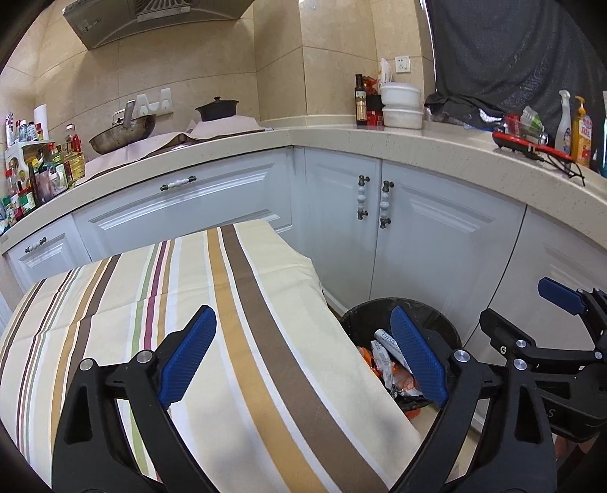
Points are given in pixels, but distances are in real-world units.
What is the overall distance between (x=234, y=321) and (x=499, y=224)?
447mm

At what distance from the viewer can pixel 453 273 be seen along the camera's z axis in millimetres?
427

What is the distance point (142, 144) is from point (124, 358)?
0.710 m

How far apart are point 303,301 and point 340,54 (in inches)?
41.09

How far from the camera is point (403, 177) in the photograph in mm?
467

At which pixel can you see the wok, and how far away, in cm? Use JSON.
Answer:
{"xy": [123, 133], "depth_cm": 57.9}

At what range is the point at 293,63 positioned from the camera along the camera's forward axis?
769 millimetres

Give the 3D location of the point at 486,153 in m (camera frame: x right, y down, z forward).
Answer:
(0.284, -0.144, 0.262)

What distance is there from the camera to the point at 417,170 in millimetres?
427

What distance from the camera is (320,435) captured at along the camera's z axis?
141 millimetres

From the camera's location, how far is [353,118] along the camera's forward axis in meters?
0.927

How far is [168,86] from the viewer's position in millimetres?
835

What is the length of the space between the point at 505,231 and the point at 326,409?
0.395 m

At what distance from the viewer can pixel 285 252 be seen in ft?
1.267

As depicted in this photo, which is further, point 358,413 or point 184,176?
point 184,176

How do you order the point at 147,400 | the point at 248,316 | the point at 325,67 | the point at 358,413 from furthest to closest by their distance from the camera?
1. the point at 325,67
2. the point at 248,316
3. the point at 358,413
4. the point at 147,400

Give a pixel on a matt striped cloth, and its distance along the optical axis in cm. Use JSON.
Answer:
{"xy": [235, 303], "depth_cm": 28.5}

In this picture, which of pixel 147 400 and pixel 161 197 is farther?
pixel 161 197

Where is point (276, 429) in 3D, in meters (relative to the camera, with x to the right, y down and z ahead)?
(-0.023, 0.151, 0.147)
